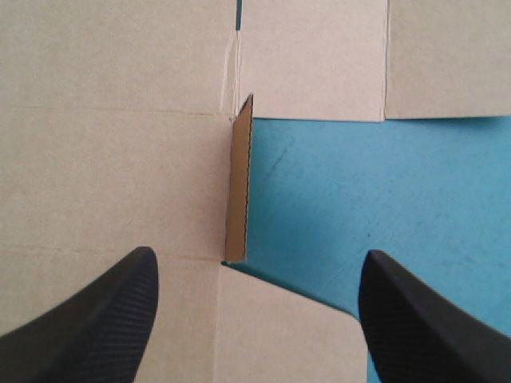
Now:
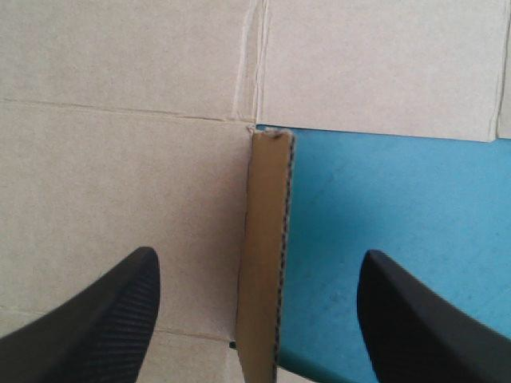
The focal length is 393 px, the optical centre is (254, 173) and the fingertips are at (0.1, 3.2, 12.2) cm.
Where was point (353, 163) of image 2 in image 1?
[298, 139]
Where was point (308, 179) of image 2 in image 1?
[271, 152]
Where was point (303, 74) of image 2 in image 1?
[264, 84]
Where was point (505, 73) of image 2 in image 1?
[386, 79]
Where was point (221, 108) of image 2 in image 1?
[212, 106]
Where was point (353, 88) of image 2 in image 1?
[296, 91]
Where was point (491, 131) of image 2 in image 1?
[381, 115]
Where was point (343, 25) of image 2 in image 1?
[287, 52]
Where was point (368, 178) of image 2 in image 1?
[309, 149]
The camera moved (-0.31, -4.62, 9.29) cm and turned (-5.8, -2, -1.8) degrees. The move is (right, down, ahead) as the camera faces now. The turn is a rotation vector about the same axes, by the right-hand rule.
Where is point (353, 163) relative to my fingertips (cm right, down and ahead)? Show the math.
In image 1: (298, 139)
Lens distortion: small
Corrected for the turn = (298, 139) rotated by (5.8, 2, 1.8) degrees = (314, 100)
Disparity in y = 100 - 163 = -63 px
Pixels from centre = 100 - 173 = -73 px
Depth = (focal length × move down - pixels from centre × move ahead) / disparity = (393 × (-4.62) - (-73) × 9.29) / (-63) = (-1815.66 - (-678.17)) / (-63) = -1137.49 / (-63) = 18.1 cm
Right of the camera = (x - centre x) × depth / focal length = (353 - 254) × 18.1 / 393 = 4.6 cm
Down from the camera = (y - centre y) × depth / focal length = (163 - 173) × 18.1 / 393 = -0.5 cm
Offset = (right, down, depth) - fingertips = (4.6, -0.5, 18.1) - (0.1, 3.2, 12.2) = (4.5, -3.7, 5.9) cm
Would the fingertips close on that exact spot? no
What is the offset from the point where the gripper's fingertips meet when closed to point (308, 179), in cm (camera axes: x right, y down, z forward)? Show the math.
In image 1: (271, 152)
Lens distortion: small
Corrected for the turn = (271, 152) rotated by (5.8, 2, 1.8) degrees = (286, 112)
Disparity in y = 112 - 179 = -67 px
Pixels from centre = 112 - 173 = -61 px
Depth = (focal length × move down - pixels from centre × move ahead) / disparity = (393 × (-4.62) - (-61) × 9.29) / (-67) = (-1815.66 - (-566.69)) / (-67) = -1248.97 / (-67) = 18.6 cm
Right of the camera = (x - centre x) × depth / focal length = (308 - 254) × 18.6 / 393 = 2.6 cm
Down from the camera = (y - centre y) × depth / focal length = (179 - 173) × 18.6 / 393 = 0.3 cm
Offset = (right, down, depth) - fingertips = (2.6, 0.3, 18.6) - (0.1, 3.2, 12.2) = (2.5, -2.9, 6.4) cm
Would the fingertips close on that exact spot? no
